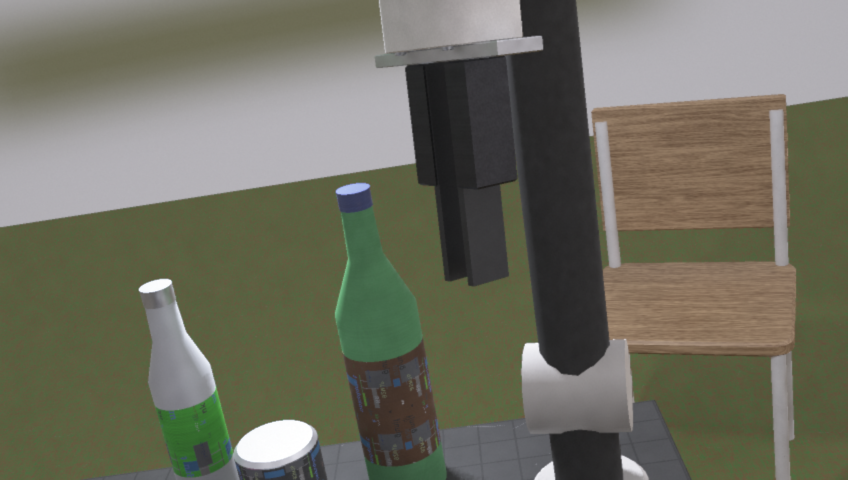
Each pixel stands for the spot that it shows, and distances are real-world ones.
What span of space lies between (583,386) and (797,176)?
3678 mm

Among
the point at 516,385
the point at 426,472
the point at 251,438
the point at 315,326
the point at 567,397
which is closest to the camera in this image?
the point at 567,397

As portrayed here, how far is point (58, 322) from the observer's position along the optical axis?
152.55 inches

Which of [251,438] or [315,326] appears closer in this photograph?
[251,438]

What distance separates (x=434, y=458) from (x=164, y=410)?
261 millimetres

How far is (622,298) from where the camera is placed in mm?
2145

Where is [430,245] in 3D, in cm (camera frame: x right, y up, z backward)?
(2.7, -2.3, -403.0)

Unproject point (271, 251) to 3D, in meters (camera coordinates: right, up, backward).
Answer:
(-0.683, -0.052, -4.287)

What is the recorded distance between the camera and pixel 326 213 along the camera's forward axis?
15.416 feet

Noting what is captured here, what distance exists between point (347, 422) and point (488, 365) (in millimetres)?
479

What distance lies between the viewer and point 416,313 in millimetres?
872

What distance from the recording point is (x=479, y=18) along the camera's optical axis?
38.1cm

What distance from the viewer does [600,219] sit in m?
3.997

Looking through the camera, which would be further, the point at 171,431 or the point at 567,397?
the point at 171,431

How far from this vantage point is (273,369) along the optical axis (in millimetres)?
3150

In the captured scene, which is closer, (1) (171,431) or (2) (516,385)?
(1) (171,431)

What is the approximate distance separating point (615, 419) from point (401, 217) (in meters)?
3.703

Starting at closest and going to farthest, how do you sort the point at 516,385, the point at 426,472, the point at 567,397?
the point at 567,397 → the point at 426,472 → the point at 516,385

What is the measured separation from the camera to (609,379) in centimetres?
76.0

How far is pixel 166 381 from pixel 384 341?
0.217 meters

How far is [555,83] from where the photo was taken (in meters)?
0.703

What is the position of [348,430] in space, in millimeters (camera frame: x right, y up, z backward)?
(-213, -538, -2703)
